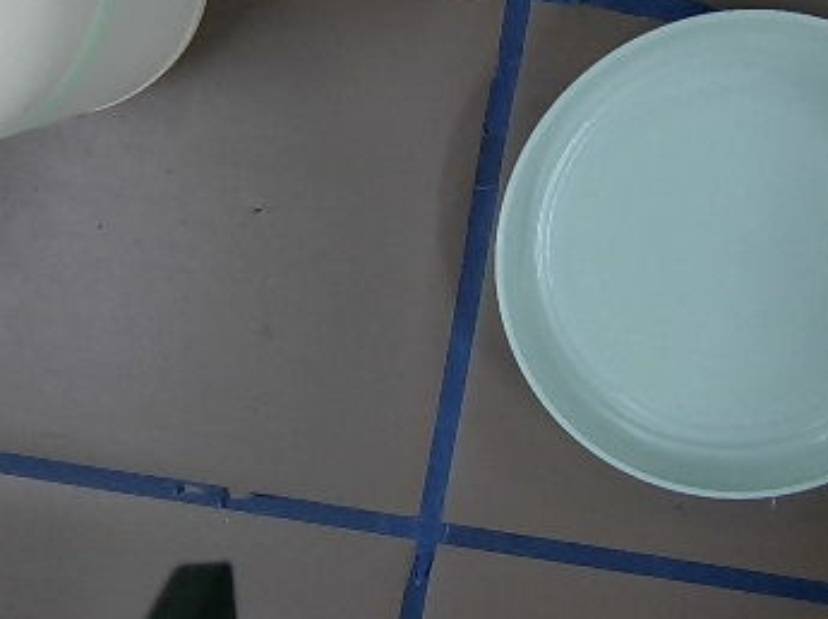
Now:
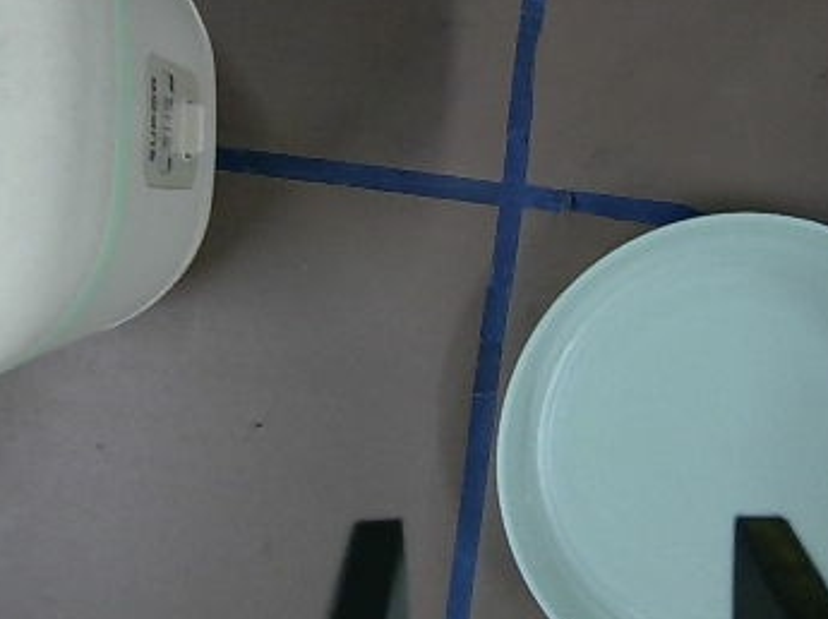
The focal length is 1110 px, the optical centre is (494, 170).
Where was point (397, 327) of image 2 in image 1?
[399, 117]
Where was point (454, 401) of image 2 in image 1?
[455, 193]
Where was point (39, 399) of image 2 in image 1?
[38, 178]
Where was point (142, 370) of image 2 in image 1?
[141, 152]
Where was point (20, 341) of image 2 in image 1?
[15, 109]
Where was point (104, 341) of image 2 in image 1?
[101, 122]
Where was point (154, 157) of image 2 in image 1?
out of view
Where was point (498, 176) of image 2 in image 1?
out of view
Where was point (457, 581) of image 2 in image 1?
[453, 366]
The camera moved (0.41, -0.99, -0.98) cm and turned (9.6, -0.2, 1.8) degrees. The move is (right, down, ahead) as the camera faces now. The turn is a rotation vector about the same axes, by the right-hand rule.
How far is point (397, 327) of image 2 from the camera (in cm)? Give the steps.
Match in image 1: (399, 117)
Lens distortion: small
Without the rotation = (399, 117) rotated by (-9.6, 0.2, -1.8) degrees = (404, 307)
Parallax in y = 307 − 327 = -20 px
Pixels from centre = 307 − 170 = 137 px
Depth = (focal length × move down − pixels from centre × move ahead) / parallax = (1110 × (-0.99) − 137 × (-0.98)) / (-20) = (-1098.9 − (-134.26)) / (-20) = -964.64 / (-20) = 48.2 cm
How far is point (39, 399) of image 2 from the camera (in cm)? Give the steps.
Match in image 1: (38, 178)
Lens distortion: small
Without the rotation = (38, 178) rotated by (-9.6, 0.2, -1.8) degrees = (38, 380)
Parallax in y = 380 − 399 = -19 px
Pixels from centre = 380 − 170 = 210 px
Depth = (focal length × move down − pixels from centre × move ahead) / parallax = (1110 × (-0.99) − 210 × (-0.98)) / (-19) = (-1098.9 − (-205.8)) / (-19) = -893.1 / (-19) = 47.0 cm
